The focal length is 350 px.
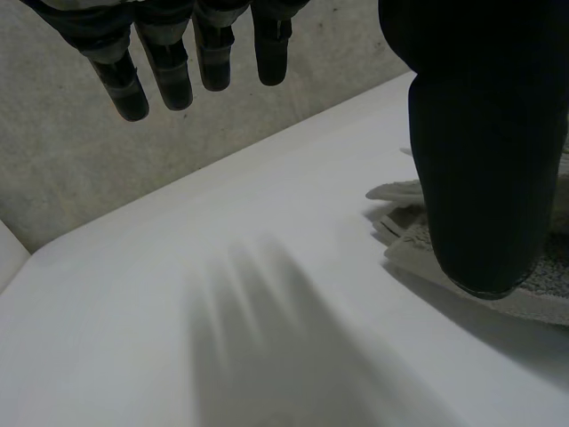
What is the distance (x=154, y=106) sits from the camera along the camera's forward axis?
0.617 m

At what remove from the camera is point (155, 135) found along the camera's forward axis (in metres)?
0.634

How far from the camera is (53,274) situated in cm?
49.4

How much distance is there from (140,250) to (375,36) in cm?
61.1

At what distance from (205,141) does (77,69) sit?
233 millimetres

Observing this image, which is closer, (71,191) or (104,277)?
(104,277)

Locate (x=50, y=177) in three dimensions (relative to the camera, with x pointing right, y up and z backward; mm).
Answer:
(-409, 68, -602)

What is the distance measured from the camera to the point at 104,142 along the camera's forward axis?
611mm

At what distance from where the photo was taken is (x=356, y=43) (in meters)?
0.701

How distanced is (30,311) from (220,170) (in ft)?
1.136

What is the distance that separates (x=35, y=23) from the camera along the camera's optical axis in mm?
524

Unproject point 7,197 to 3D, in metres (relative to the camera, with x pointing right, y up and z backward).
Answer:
(-0.475, 0.032, -0.591)

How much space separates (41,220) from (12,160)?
11.1cm

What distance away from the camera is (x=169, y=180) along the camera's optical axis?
2.182ft

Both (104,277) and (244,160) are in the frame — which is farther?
(244,160)

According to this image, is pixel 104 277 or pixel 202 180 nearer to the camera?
pixel 104 277

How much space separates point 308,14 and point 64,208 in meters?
0.574

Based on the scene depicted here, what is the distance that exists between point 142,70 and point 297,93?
28.7 cm

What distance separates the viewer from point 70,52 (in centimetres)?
55.0

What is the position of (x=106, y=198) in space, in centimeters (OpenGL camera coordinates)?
(-33.1, 3.3, -64.3)

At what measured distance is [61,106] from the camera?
57.1 cm
